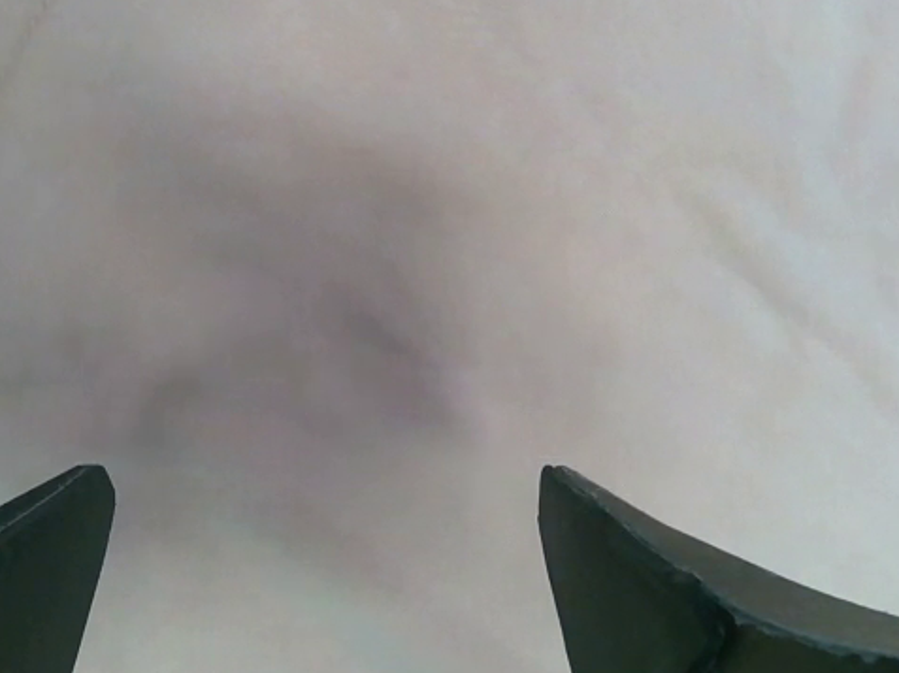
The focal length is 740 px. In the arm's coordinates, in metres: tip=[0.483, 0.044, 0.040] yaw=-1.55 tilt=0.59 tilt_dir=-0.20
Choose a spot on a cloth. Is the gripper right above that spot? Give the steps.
Cloth: pixel (315, 215)
Going straight down, the gripper lands at: (309, 431)
Gap right in the picture ≈ 0.002 m
Gap up in the picture ≈ 0.050 m
Picture right, in the arm's axes = (cos(yaw), sin(yaw)) = (cos(-1.55), sin(-1.55)) = (0.021, -1.000)
Picture up, in the arm's axes = (-sin(yaw), cos(yaw)) = (1.000, 0.021)
Move = gap right * picture right + gap up * picture up = 0.002 * (0.021, -1.000) + 0.050 * (1.000, 0.021) = (0.050, -0.001) m
Target = tip + move = (0.483, 0.044) + (0.050, -0.001) = (0.533, 0.043) m
Distance to move = sqrt(0.050^2 + (-0.001)^2) = 0.050 m
Lined up (within 0.02 m)? 0.050 >= 0.02, so no
